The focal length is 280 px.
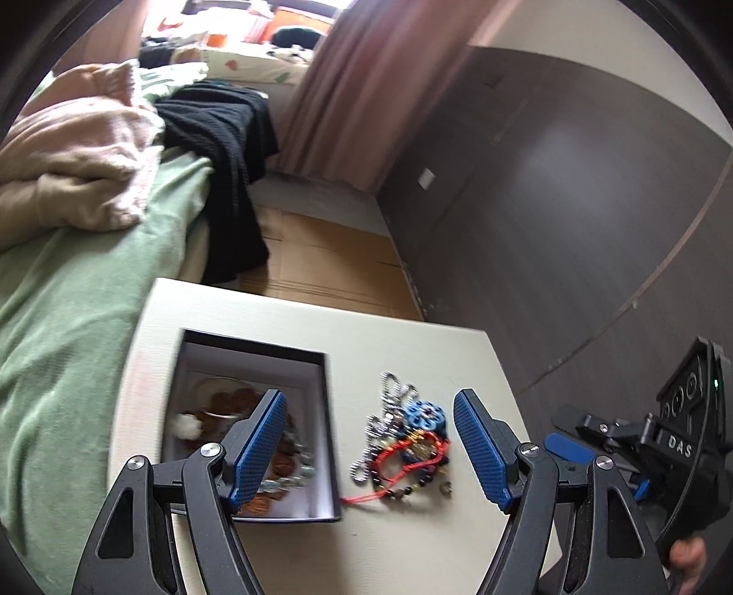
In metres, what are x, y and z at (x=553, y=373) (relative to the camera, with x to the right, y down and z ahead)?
(0.452, 0.137, 0.573)

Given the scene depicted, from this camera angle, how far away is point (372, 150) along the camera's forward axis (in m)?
1.310

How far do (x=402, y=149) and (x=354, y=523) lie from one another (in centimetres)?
161.4

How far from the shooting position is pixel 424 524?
7.39 inches

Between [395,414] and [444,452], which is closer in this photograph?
[444,452]

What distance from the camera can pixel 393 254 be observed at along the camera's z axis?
1297mm

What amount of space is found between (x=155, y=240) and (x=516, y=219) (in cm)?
86.5

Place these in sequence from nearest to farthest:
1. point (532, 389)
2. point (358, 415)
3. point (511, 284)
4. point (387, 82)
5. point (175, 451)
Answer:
1. point (175, 451)
2. point (358, 415)
3. point (532, 389)
4. point (511, 284)
5. point (387, 82)

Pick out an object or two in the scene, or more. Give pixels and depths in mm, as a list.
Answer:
- cream tabletop [412, 549]: 167 mm

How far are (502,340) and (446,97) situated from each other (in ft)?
3.992

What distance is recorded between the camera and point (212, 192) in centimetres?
48.2

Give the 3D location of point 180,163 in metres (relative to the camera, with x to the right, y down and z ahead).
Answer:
(-0.323, -0.265, 0.350)

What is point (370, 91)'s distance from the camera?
3.419ft

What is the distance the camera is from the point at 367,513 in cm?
17.9

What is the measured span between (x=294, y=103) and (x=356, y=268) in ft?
2.835

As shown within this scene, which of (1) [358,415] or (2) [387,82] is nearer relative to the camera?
(1) [358,415]

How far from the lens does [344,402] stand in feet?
0.775

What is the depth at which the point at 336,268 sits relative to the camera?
105.3 cm
